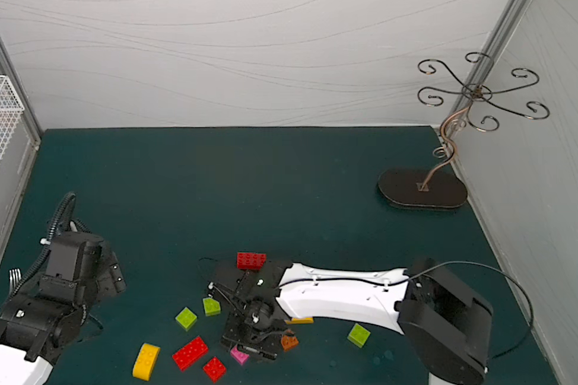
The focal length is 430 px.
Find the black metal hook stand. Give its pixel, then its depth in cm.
(407, 187), 110.0 cm
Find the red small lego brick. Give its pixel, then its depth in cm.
(215, 369), 81.3 cm
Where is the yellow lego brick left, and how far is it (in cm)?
(148, 354), 83.2 cm
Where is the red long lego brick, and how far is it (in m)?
(187, 356), 0.826 m
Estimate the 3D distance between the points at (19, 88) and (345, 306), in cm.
98.4
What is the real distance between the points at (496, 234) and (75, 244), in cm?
101.7
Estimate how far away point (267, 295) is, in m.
0.61
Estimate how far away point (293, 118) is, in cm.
124.0
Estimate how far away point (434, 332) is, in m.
0.46
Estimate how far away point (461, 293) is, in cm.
50.6
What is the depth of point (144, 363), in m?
0.82
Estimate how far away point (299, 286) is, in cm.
59.2
